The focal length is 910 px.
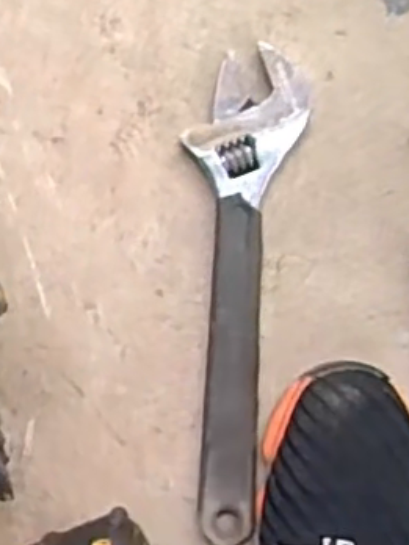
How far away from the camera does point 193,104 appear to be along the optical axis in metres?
0.547

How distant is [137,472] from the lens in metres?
0.563

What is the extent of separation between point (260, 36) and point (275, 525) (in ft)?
0.936

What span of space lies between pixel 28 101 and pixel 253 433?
0.789 ft

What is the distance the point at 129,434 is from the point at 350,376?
0.473 feet

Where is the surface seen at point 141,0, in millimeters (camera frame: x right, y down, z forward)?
(-37, -161, 542)

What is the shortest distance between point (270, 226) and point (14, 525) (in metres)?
0.240

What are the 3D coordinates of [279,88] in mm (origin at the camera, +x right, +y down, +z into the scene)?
(44, -108, 530)

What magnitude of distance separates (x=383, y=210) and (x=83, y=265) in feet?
0.606

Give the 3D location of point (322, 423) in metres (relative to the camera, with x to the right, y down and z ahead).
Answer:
(0.065, 0.083, 0.500)

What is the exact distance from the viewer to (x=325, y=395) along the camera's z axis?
50.4 cm

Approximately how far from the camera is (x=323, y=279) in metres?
0.558

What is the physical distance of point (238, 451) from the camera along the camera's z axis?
552 millimetres

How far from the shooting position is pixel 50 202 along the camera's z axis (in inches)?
21.61

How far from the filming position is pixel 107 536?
513 millimetres

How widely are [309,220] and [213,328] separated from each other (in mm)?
88

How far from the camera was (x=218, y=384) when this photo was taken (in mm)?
545

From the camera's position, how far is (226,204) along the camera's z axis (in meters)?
0.539
